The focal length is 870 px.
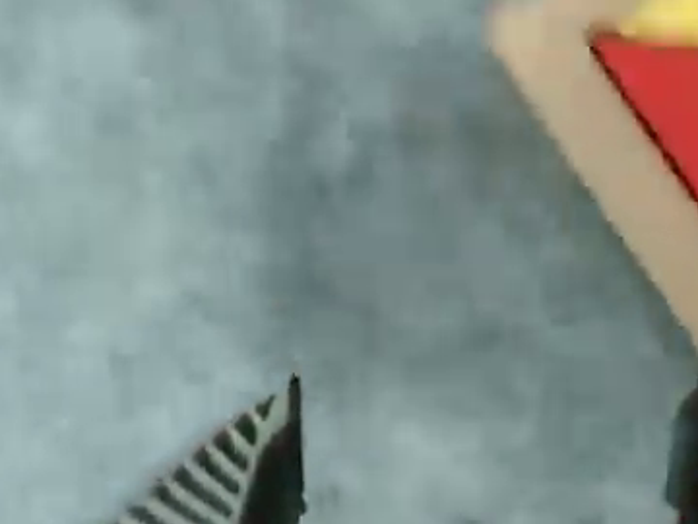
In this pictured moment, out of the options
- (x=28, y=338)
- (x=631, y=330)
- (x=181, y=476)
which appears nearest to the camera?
(x=181, y=476)

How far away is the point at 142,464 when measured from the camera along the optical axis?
145 millimetres

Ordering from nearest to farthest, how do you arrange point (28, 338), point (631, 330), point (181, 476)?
point (181, 476)
point (631, 330)
point (28, 338)

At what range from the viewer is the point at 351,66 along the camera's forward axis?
0.419ft

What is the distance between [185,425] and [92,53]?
0.06 metres

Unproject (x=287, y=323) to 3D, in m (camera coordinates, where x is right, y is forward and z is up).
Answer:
(-0.009, 0.136, -0.009)

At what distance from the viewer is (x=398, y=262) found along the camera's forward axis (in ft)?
0.43

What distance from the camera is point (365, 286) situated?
0.433 feet

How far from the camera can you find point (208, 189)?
13.5cm

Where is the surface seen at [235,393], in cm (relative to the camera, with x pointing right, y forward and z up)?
(-1.8, 13.9, -2.1)

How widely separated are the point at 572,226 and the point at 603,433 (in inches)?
1.22

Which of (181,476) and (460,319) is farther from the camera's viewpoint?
(460,319)

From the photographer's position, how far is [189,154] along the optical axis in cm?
13.5

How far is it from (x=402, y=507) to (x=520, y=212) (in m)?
0.05

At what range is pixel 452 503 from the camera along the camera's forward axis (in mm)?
134

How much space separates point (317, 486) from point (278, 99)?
2.37 inches

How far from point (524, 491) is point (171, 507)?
57mm

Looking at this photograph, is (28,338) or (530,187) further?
(28,338)

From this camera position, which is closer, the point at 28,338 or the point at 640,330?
the point at 640,330

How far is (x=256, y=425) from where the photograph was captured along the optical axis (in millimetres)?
113

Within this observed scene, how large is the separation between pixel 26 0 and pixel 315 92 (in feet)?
0.16

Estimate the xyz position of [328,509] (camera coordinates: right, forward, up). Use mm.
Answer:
(-3, 138, -39)

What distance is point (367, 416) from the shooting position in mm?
135
